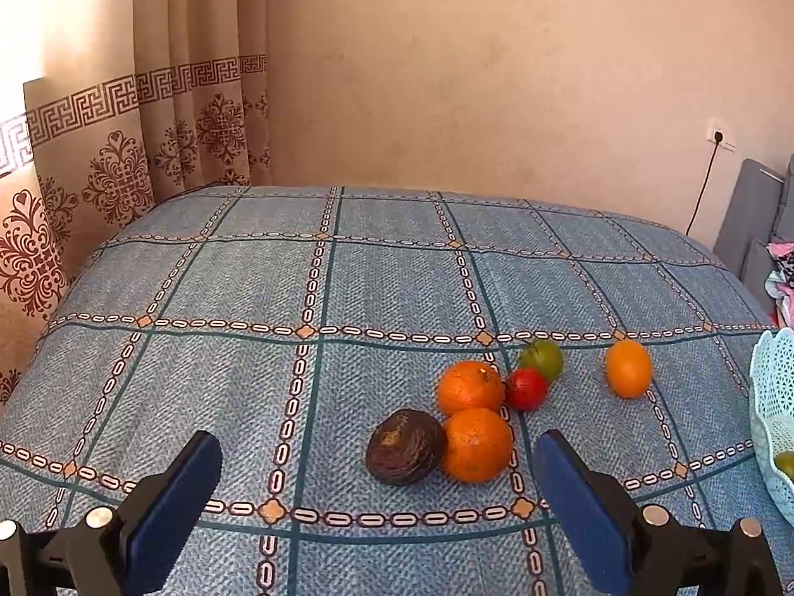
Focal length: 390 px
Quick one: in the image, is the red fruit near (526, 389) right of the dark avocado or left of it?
right
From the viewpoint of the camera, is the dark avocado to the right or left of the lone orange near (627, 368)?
left
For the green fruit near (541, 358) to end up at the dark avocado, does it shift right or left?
left
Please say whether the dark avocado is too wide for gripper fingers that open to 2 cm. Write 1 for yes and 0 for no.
1
